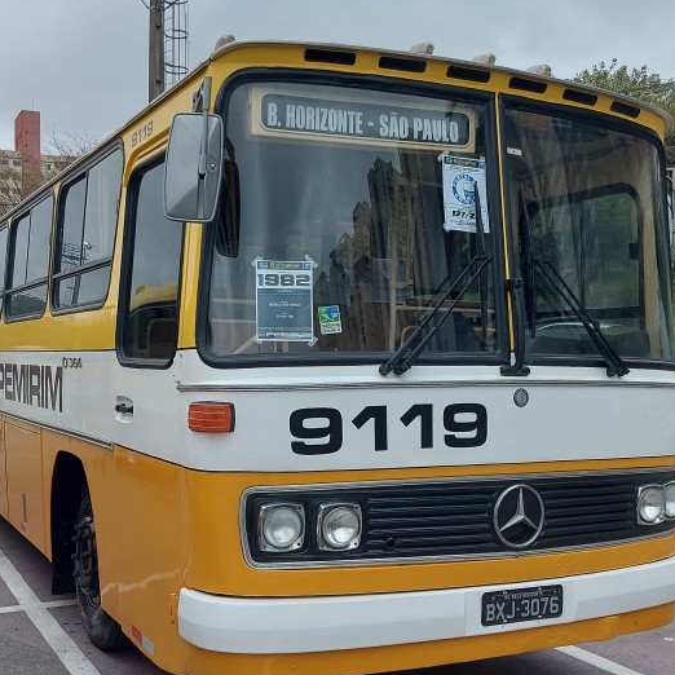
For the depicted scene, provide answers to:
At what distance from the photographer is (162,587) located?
4.08 metres

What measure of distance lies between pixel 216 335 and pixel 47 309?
118 inches

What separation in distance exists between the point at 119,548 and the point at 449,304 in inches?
81.8

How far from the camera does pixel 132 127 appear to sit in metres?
4.95

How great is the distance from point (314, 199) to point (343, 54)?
0.62 m

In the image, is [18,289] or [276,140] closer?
[276,140]

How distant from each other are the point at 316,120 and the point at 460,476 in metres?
1.57

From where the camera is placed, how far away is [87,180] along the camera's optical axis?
19.1 ft

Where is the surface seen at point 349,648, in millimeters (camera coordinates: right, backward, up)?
(47, -3636, -1185)

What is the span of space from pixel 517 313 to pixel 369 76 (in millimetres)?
1172

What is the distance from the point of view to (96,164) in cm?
561

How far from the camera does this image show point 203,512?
12.1 ft

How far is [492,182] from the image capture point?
4.17 meters

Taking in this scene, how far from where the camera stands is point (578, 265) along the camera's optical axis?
445 centimetres

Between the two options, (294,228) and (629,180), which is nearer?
(294,228)

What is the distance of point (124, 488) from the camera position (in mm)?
4631

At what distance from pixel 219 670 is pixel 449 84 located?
2.60 metres

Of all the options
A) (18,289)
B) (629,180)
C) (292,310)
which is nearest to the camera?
(292,310)

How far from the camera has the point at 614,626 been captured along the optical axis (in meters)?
4.25

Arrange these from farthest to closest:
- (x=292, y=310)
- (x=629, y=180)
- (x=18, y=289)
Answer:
(x=18, y=289) > (x=629, y=180) > (x=292, y=310)

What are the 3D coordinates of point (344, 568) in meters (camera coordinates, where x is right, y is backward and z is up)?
(0.03, -3.69, -0.89)

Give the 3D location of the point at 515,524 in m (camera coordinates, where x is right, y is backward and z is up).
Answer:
(0.74, -4.00, -0.78)
